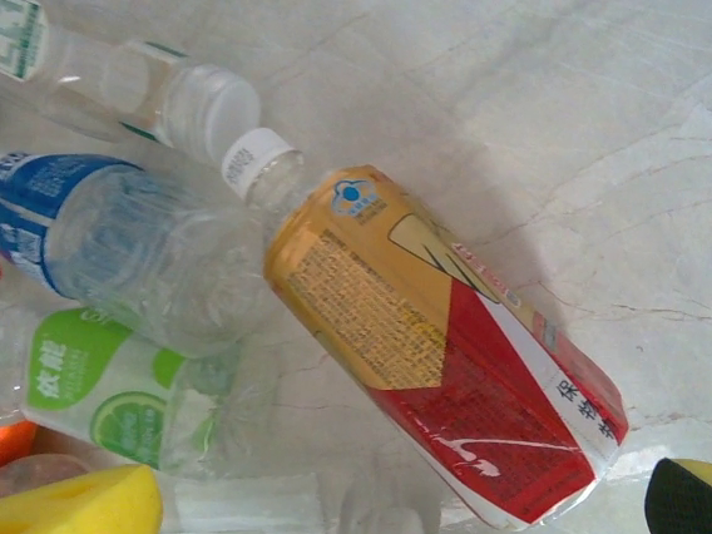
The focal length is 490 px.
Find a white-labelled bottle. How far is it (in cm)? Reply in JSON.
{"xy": [104, 82], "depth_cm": 20.3}
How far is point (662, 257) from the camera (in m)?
0.208
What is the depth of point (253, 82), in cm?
23.9
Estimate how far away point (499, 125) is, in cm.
21.7
